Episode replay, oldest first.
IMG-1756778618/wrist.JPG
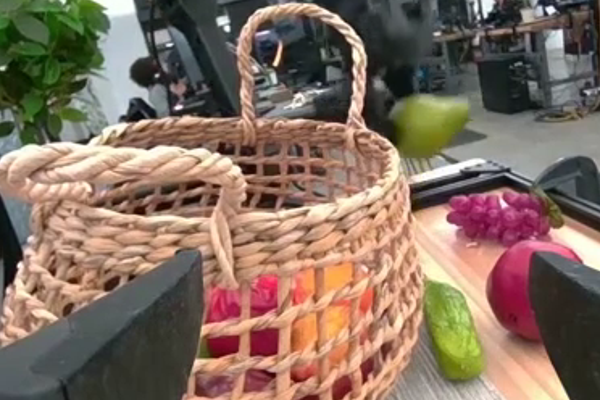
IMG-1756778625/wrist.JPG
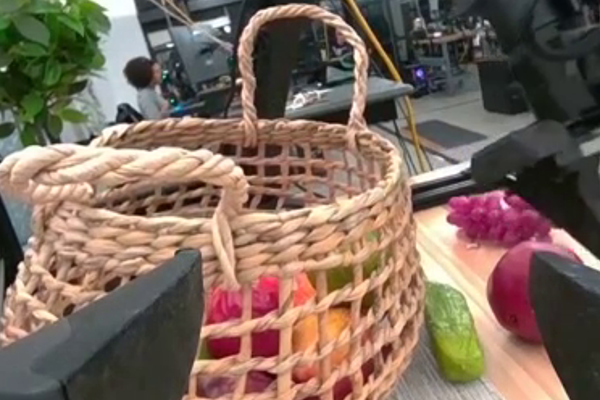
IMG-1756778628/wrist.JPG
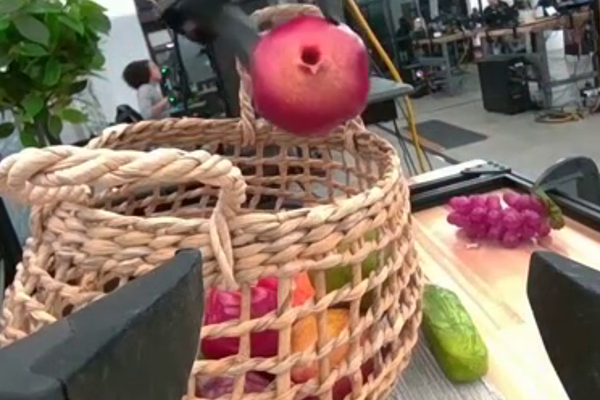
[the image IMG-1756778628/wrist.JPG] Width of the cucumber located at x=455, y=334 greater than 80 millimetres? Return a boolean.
False
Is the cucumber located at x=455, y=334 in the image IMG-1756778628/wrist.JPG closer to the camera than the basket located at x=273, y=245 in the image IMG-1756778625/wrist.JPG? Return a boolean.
False
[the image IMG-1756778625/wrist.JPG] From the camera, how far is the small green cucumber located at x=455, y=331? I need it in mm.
About 404 millimetres.
